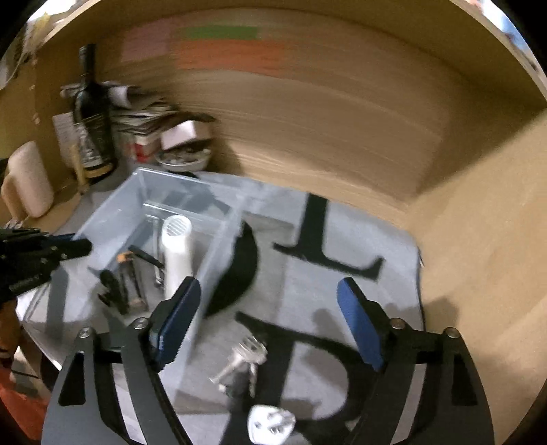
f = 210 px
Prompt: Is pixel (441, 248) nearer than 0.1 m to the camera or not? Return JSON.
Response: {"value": false}

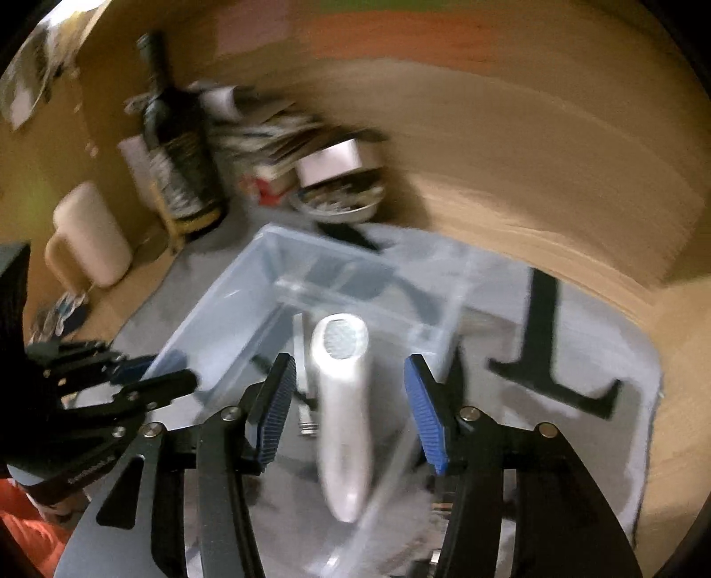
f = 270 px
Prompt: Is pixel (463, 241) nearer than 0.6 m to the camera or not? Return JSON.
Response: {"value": true}

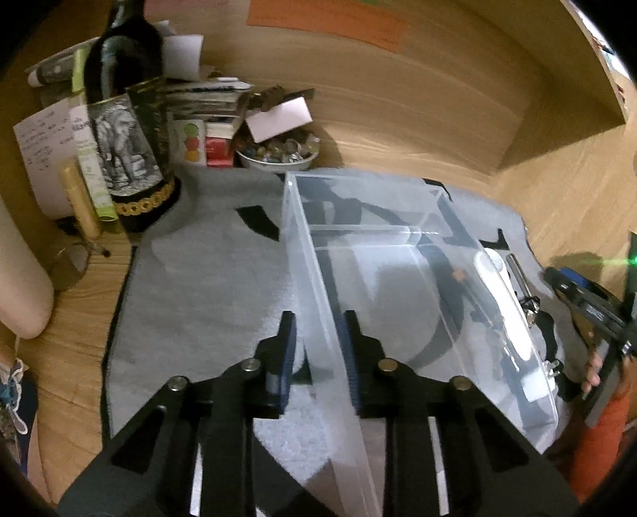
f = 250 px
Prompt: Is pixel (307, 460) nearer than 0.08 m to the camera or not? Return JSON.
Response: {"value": false}

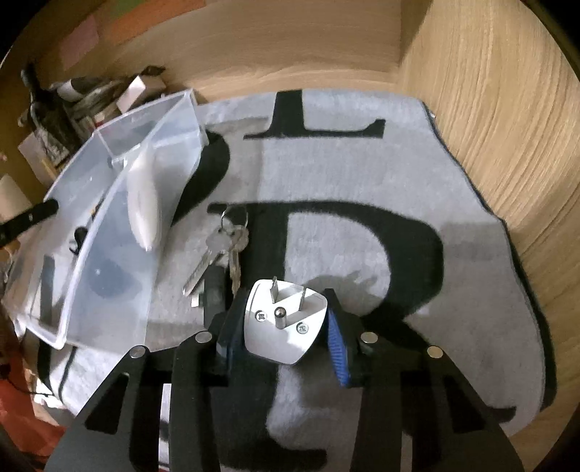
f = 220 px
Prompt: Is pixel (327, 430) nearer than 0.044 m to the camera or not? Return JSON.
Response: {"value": false}

